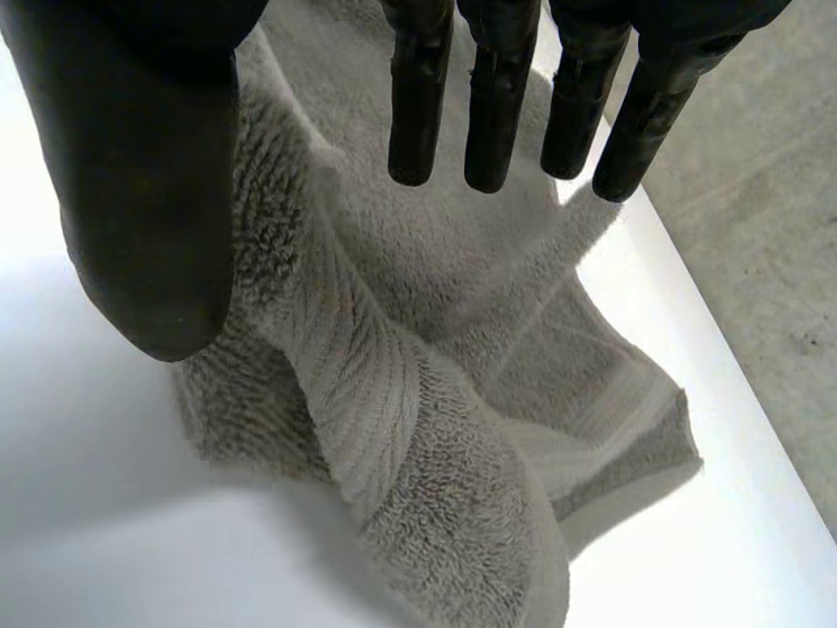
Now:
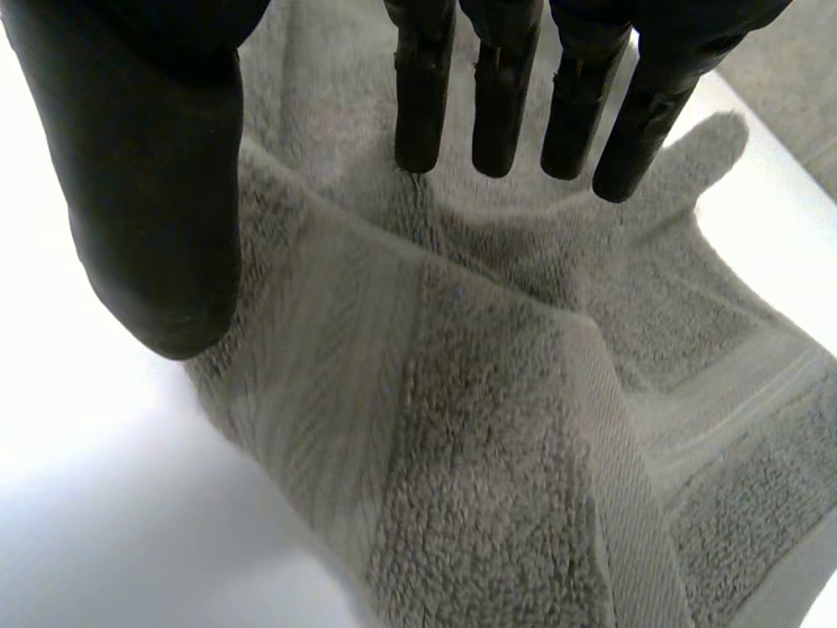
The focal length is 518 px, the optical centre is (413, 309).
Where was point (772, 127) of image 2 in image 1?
[644, 183]
